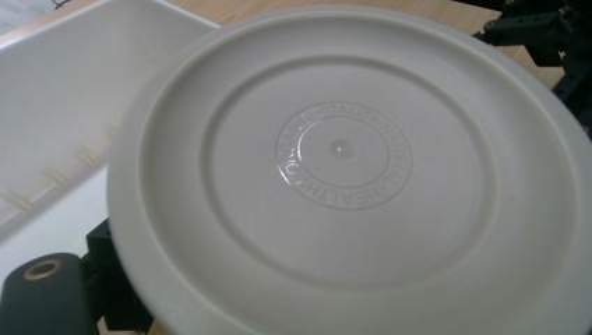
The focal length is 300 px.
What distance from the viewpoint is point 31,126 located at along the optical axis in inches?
7.27

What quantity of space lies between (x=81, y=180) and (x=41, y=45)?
0.310 ft

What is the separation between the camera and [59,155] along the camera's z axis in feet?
0.67

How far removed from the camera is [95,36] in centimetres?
19.2

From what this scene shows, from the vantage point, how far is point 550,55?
8.21 inches

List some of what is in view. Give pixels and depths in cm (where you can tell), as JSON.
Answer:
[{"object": "tub", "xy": [63, 105], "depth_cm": 19.4}, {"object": "plate", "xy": [341, 173]}]

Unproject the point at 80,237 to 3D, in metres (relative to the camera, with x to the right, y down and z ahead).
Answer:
(-0.143, 0.046, 0.199)

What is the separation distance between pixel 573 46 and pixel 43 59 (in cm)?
31.9

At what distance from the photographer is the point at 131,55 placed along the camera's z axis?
21.2 cm

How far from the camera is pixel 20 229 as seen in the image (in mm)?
201

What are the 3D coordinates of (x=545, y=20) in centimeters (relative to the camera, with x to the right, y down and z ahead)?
(16.5, -9.8, 20.0)

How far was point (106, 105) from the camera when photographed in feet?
0.71

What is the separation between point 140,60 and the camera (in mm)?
217

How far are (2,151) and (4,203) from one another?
0.116ft

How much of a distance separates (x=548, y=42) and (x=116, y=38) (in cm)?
29.0

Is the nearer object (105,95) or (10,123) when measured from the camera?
(10,123)
